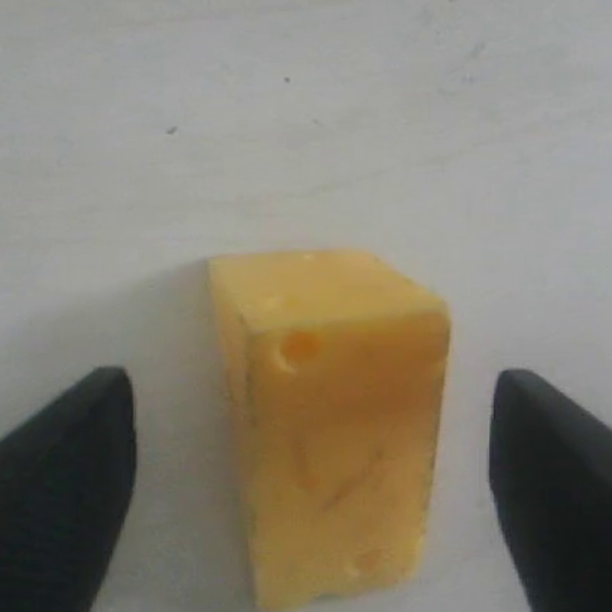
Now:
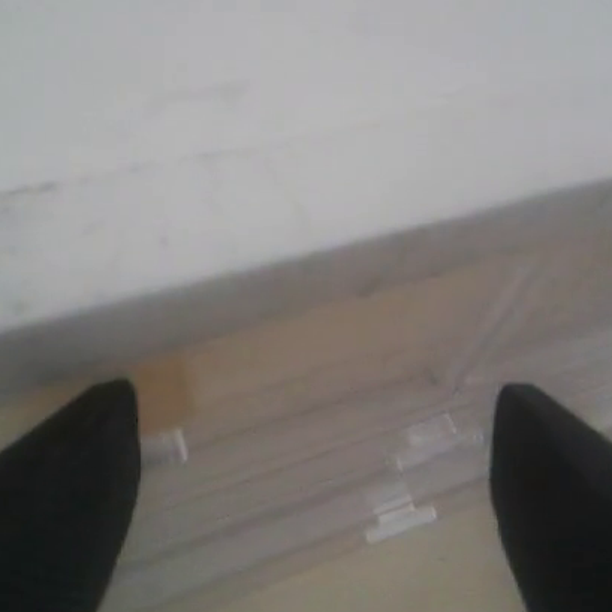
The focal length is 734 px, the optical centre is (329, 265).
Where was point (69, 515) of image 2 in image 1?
on the gripper
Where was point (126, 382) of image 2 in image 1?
on the gripper
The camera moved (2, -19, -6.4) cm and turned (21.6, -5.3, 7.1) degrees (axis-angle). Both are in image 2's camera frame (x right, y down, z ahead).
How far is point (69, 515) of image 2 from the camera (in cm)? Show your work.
Match in image 1: it moves with the camera, so can't triangulate
Estimated depth ~ 9.0 cm
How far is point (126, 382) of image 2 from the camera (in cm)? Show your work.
Match in image 1: it moves with the camera, so can't triangulate
Estimated depth ~ 11.2 cm
